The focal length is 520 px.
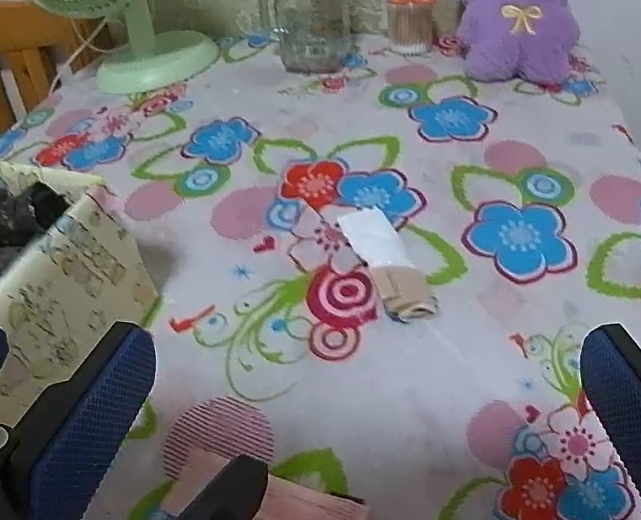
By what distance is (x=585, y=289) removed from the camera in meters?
0.30

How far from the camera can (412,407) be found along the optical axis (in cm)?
26.1

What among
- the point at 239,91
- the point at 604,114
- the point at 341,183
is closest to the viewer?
the point at 341,183

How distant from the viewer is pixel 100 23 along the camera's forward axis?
718 mm

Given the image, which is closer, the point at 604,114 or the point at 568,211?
the point at 568,211

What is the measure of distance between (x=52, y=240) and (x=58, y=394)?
0.572 feet

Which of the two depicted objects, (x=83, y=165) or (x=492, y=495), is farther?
(x=83, y=165)

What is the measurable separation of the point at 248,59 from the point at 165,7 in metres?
0.20

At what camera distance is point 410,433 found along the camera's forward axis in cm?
25.1

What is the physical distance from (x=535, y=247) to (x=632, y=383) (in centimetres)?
26.6

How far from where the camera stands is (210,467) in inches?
9.70

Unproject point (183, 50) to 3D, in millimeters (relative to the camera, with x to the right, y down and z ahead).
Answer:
(-184, -266, 623)

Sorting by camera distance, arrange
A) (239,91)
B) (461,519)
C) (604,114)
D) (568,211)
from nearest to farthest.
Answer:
1. (461,519)
2. (568,211)
3. (604,114)
4. (239,91)

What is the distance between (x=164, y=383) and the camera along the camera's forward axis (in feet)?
0.95

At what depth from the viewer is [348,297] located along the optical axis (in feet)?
1.06

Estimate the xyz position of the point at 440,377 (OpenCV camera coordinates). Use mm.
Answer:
(64, 65, 272)

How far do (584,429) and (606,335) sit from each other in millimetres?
169

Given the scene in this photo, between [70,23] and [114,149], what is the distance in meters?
0.38

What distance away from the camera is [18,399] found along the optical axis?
0.22 metres

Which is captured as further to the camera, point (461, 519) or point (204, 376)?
point (204, 376)

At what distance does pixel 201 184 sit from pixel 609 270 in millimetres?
326

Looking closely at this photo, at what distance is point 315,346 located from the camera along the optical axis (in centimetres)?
29.7

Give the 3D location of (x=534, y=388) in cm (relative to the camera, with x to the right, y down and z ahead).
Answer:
(11.2, 7.2, 25.8)
